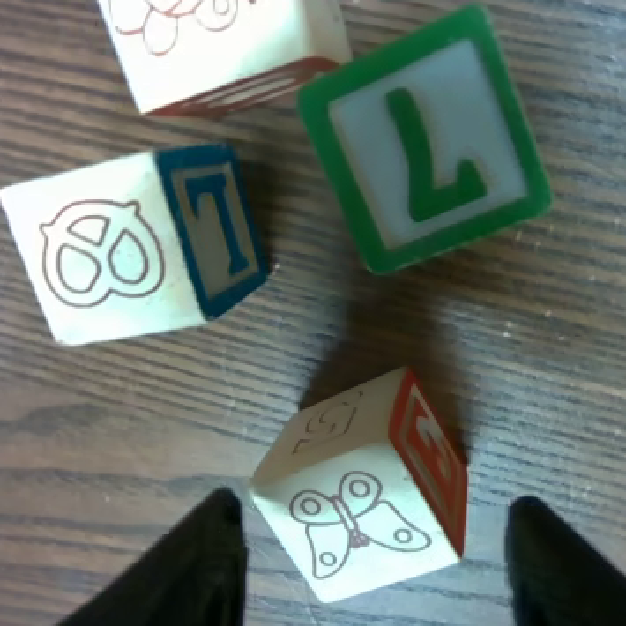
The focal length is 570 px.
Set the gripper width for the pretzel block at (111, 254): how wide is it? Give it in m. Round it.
0.04
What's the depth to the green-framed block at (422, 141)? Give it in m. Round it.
0.08
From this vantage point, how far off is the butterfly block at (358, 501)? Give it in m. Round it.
0.10
